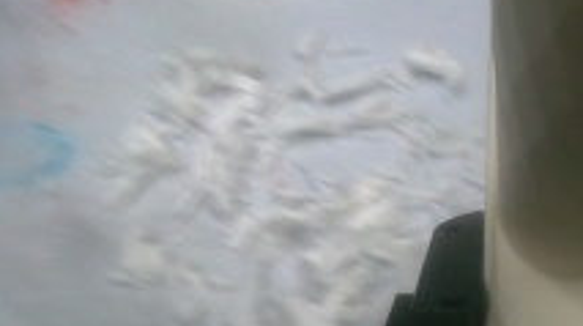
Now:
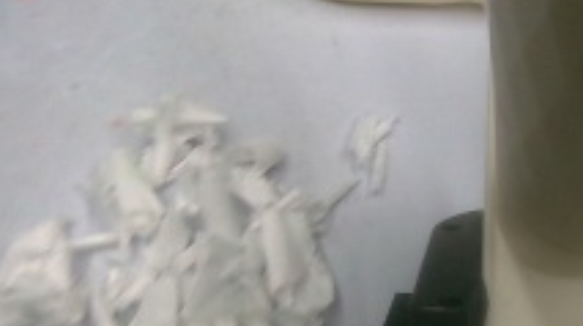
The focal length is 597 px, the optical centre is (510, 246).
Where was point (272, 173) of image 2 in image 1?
[254, 78]
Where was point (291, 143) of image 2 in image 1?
[260, 62]
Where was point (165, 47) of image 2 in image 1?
[163, 33]
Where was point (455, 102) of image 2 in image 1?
[358, 14]
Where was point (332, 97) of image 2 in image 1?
[276, 32]
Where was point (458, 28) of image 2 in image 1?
out of view
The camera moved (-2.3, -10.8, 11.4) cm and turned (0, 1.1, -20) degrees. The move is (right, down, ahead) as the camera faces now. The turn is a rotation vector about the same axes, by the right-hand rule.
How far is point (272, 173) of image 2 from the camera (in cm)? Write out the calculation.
Same point in image 1: (254, 78)
Lens distortion: small
With the camera's turn undone = (254, 78) rotated by (0, -1.1, 20) degrees = (314, -3)
Parallax in y = -3 - 173 = -176 px
Pixels from centre = -3 - 246 = -249 px
Depth = (focal length * move down - pixels from centre * move ahead) / parallax = (597 * (-10.8) - (-249) * 11.4) / (-176) = (-6447.6 - (-2838.6)) / (-176) = -3609 / (-176) = 20.5 cm
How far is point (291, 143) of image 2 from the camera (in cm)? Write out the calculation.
Same point in image 1: (260, 62)
Lens distortion: small
With the camera's turn undone = (260, 62) rotated by (0, -1.1, 20) degrees = (326, -16)
Parallax in y = -16 - 143 = -159 px
Pixels from centre = -16 - 246 = -262 px
Depth = (focal length * move down - pixels from centre * move ahead) / parallax = (597 * (-10.8) - (-262) * 11.4) / (-159) = (-6447.6 - (-2986.8)) / (-159) = -3460.8 / (-159) = 21.8 cm
